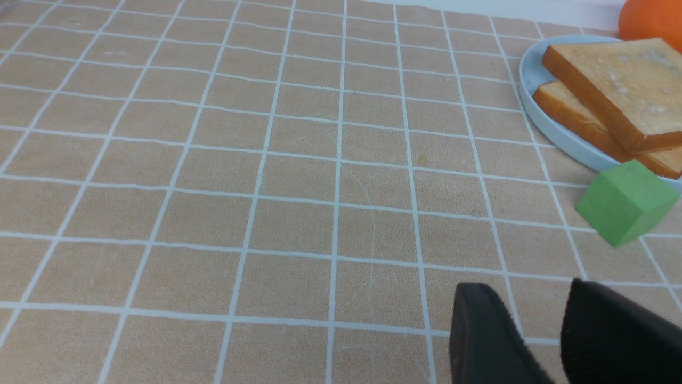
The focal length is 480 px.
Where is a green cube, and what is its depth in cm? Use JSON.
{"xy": [628, 200], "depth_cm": 27.5}
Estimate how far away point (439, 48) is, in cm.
44.3
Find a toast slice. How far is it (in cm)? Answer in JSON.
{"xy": [621, 75], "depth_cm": 36.4}
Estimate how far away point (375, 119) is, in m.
0.353
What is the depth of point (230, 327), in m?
0.227
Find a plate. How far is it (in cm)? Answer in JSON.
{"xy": [536, 76], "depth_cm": 41.9}
